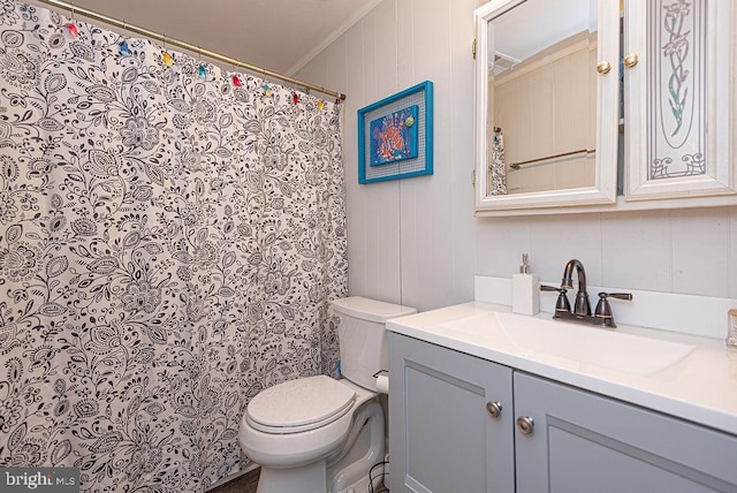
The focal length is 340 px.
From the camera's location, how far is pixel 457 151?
1.39 meters

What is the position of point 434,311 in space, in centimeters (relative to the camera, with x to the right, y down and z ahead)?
(23, 23, 118)

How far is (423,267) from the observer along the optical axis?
156cm

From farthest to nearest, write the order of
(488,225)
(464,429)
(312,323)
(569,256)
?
(312,323) → (488,225) → (569,256) → (464,429)

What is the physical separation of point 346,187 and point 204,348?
1.16 m

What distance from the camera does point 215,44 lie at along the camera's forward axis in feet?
7.04

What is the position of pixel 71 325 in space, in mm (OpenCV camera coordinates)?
(-1071, 285, 1220)

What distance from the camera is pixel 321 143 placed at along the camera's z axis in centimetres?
197

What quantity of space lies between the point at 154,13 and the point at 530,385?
2437 mm

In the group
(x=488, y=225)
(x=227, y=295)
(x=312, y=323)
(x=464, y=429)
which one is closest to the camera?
(x=464, y=429)

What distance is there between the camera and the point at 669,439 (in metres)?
0.53

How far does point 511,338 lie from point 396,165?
98 cm

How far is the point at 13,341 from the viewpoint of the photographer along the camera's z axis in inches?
43.8

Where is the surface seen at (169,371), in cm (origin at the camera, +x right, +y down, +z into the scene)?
(-83, 53, 142)

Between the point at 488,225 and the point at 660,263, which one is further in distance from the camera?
the point at 488,225

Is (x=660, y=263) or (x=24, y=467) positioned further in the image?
(x=24, y=467)

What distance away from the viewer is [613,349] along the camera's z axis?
88 centimetres

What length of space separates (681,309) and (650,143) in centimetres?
43

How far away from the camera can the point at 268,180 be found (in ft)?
5.75

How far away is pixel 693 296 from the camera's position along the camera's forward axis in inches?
33.4

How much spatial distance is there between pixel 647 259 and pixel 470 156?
0.68 m

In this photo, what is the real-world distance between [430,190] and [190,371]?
1322 millimetres

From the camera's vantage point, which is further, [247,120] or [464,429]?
[247,120]
